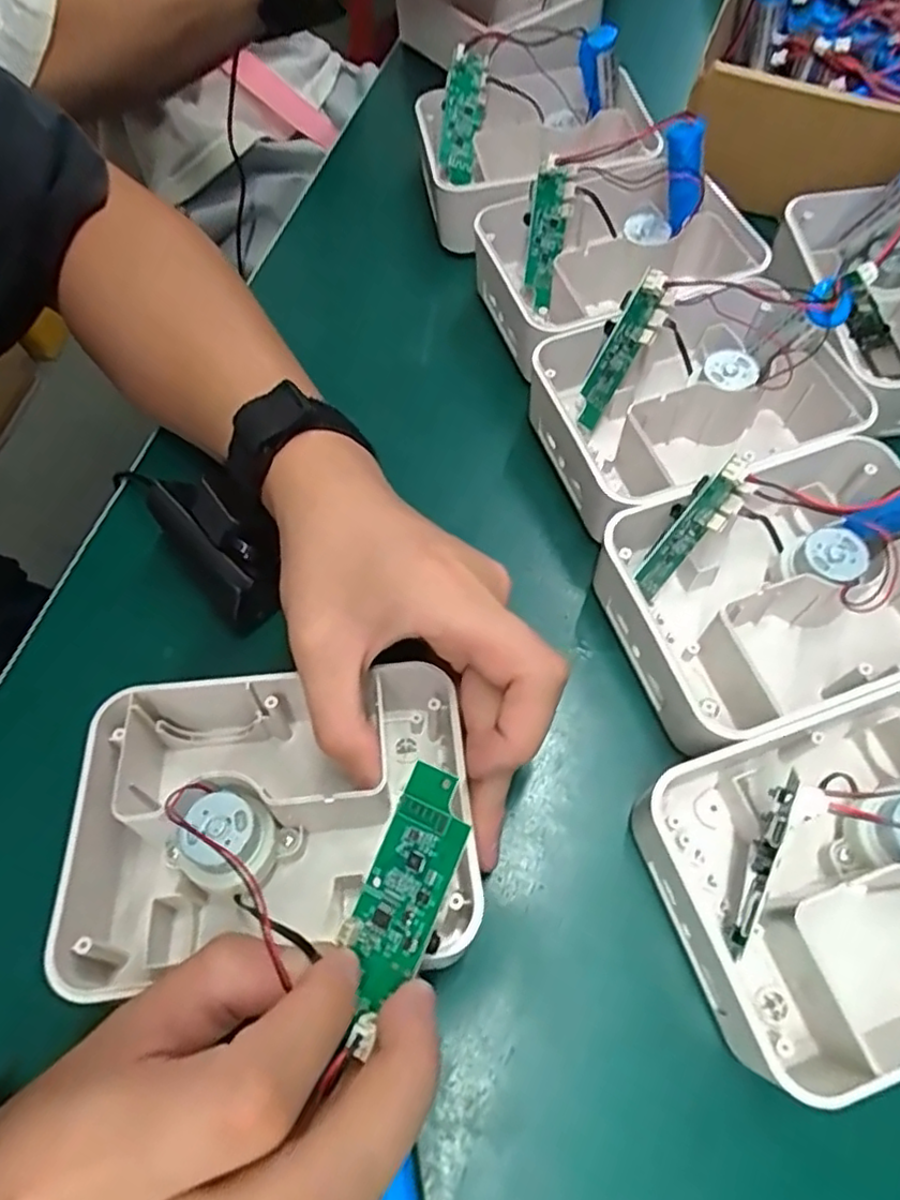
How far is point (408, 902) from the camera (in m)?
0.177
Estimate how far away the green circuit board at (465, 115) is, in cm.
40.5
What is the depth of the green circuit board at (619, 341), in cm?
30.7
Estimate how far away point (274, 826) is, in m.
0.215
